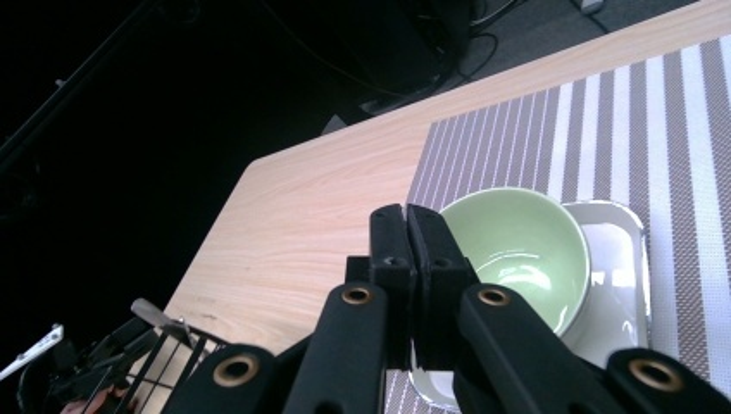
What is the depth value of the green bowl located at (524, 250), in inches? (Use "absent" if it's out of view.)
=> Measured from the camera, the green bowl located at (524, 250) is 10.5 inches away.
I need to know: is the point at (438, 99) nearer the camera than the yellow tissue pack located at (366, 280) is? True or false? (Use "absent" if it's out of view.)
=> absent
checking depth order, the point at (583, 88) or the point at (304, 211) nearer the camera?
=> Comparing the point at (583, 88) with the point at (304, 211), the nearer to the camera is the point at (583, 88).
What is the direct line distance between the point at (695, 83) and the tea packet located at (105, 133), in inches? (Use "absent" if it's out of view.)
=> absent
